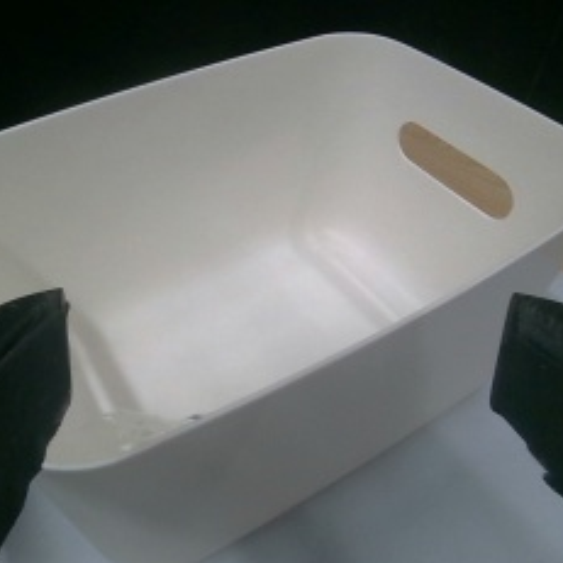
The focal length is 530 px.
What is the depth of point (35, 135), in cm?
25.5
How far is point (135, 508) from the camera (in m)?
0.169
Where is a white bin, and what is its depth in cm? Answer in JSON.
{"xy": [347, 354], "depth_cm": 15.9}
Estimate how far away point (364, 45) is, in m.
0.304
